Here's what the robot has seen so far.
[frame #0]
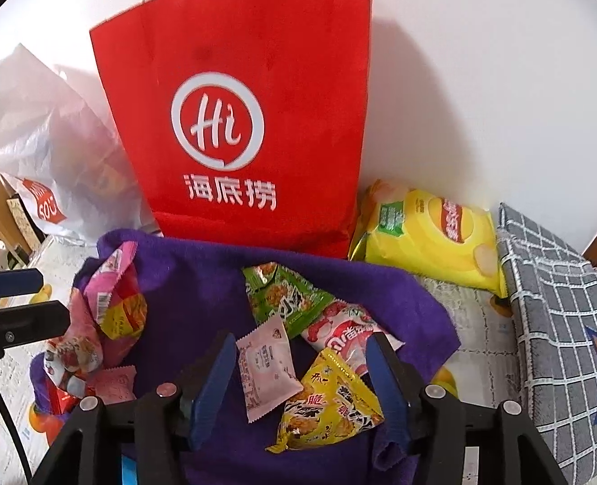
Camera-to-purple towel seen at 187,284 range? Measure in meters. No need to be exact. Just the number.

0.27

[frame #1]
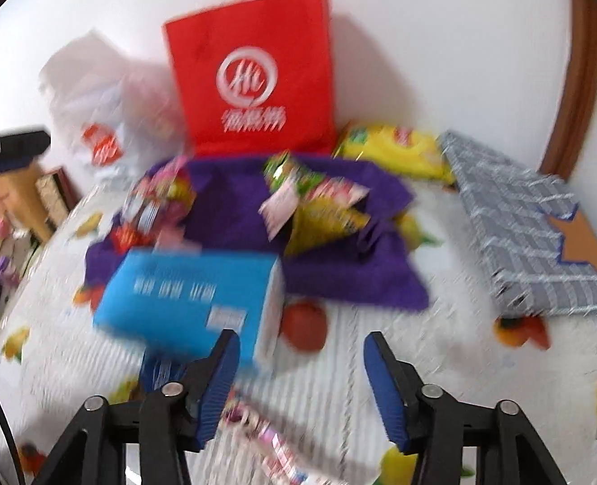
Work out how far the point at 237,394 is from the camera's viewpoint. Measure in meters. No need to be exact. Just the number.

0.19

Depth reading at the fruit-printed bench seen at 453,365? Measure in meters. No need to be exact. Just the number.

0.19

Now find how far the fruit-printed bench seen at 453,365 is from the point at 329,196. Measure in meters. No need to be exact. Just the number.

0.23

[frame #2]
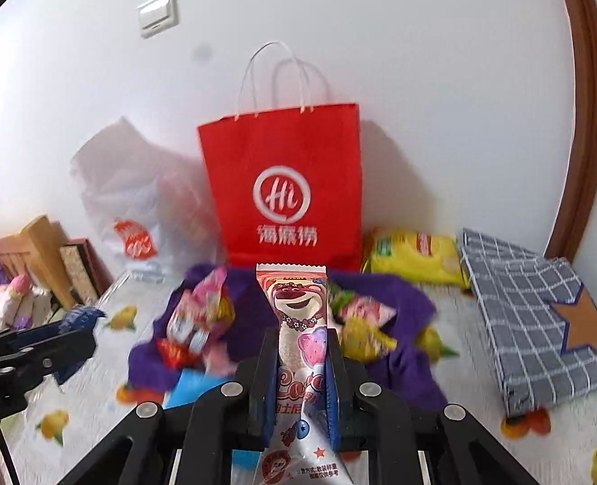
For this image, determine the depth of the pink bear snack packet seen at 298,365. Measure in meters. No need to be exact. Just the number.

0.10

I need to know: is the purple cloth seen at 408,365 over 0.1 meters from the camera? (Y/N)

Y

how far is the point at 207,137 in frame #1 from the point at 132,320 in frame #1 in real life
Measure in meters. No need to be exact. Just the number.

0.32

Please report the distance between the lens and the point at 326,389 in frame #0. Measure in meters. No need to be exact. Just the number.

0.16

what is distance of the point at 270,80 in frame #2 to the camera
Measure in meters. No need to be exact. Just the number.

0.40

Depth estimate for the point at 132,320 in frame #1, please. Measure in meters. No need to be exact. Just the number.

0.18

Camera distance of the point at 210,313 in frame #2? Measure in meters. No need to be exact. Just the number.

0.29

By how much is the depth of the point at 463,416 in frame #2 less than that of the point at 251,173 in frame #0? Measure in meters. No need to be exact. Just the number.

0.16

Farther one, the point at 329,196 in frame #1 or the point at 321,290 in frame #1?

point at 329,196 in frame #1

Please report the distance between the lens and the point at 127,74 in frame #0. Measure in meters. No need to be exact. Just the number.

0.17

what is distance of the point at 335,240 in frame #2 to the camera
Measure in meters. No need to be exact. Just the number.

0.40

